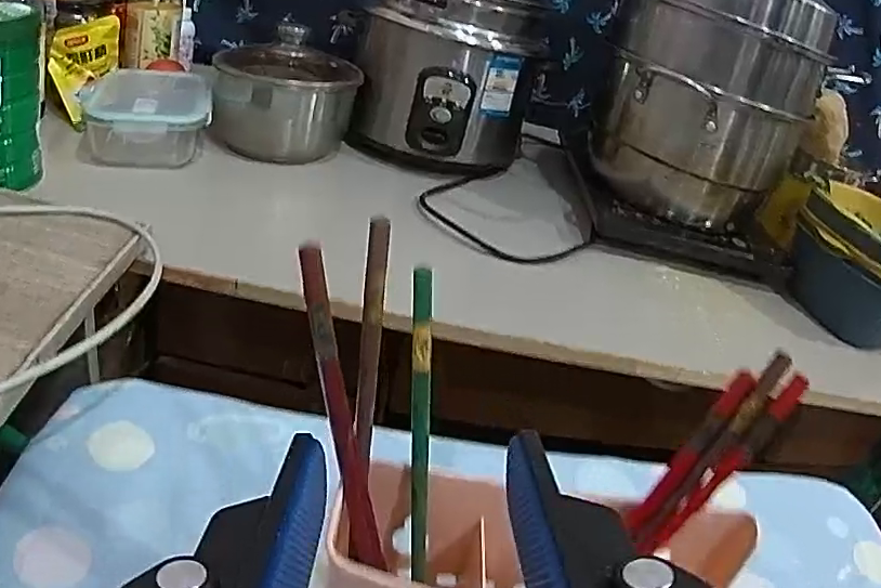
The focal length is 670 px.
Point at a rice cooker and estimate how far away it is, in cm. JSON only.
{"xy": [450, 53], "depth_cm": 75.6}
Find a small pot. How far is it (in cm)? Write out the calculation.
Location: (281, 102)
Edge pixels: (214, 100), (352, 106)
Size in the image = √((352 - 214)² + (106 - 100)²) = 138 px
Real size ≈ 16.8 cm
Distance from the camera = focal length · real size / size in the image = 670 · 16.8 / 138 = 81.6 cm
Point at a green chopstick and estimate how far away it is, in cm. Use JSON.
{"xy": [420, 361], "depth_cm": 24.3}
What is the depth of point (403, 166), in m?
0.848
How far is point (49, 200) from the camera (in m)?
0.600
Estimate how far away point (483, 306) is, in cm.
59.7
